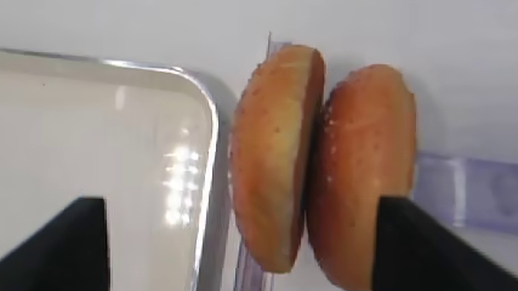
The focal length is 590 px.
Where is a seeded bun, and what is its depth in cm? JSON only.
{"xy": [363, 176], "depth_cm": 20.8}
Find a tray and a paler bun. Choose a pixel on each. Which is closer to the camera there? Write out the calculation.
Tray: at (197, 205), depth ≈ 31.0 cm
Paler bun: at (275, 157), depth ≈ 19.7 cm
Depths: 19.7 < 31.0
Closer: paler bun
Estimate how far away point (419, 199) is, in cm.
29.3
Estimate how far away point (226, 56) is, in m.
0.32
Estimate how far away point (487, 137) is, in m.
0.29
